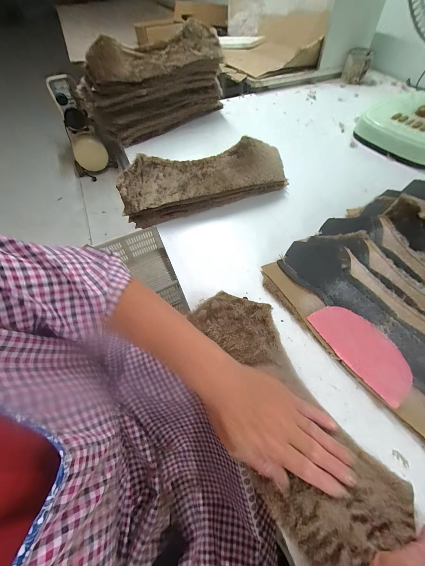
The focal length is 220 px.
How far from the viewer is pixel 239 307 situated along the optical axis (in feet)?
1.069

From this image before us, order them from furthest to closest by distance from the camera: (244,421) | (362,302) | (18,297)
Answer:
(362,302) > (244,421) > (18,297)

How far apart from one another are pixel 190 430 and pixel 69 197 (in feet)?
6.074

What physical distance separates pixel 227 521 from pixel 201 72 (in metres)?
0.997

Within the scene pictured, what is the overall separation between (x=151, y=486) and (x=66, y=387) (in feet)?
0.700

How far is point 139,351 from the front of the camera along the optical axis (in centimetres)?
39.1

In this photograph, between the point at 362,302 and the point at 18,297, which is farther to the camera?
the point at 362,302

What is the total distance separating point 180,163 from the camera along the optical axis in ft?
1.542

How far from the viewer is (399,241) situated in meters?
0.323

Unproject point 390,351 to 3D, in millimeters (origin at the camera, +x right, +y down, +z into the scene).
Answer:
(223, 87, 278)

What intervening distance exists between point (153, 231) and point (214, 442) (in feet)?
3.485

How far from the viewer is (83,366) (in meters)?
0.278

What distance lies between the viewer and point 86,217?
1.573 metres

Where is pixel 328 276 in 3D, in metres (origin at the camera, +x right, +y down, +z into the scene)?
(0.174, -0.010, 0.334)

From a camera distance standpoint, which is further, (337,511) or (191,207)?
(191,207)

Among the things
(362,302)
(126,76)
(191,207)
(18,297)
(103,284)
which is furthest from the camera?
(126,76)

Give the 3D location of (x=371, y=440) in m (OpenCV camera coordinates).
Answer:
(0.188, 0.186, 0.262)

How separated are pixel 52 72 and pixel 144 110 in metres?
1.502

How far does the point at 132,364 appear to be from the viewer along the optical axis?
0.379 metres

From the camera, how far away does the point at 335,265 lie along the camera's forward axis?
0.335 metres

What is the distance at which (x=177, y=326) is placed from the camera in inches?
10.97

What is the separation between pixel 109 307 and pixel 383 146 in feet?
2.396

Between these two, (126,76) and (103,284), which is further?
(126,76)
